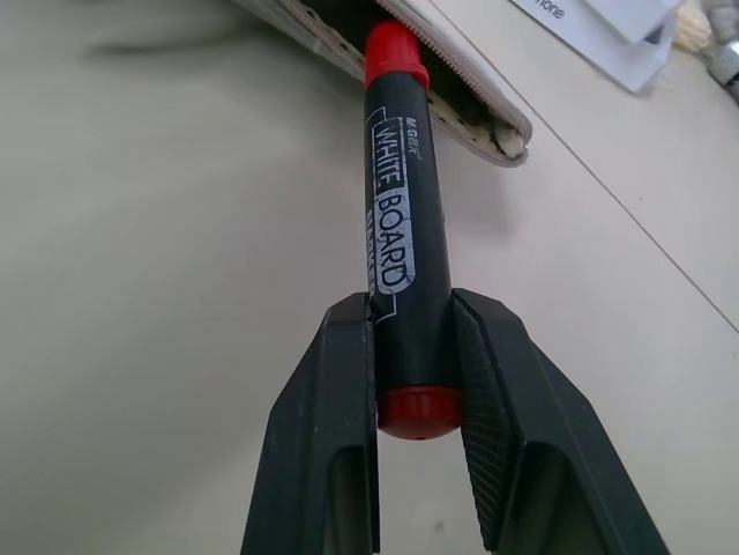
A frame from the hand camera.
### What's the distance to pixel 597,73 from the camera position?
335 mm

### Give the depth of pixel 298,145 relative to the camera.
171 mm

### What's nearer the camera in this picture, pixel 298,380 or pixel 396,283?
pixel 298,380

### Distance of pixel 583,174 from the lens?
268 mm

### For this image, is the camera closer to pixel 580,426 or not, when compared with pixel 597,80? True or false?
true

### Estimate, in the real 3D scene, the distance from pixel 597,80 to pixel 580,426.
349 mm

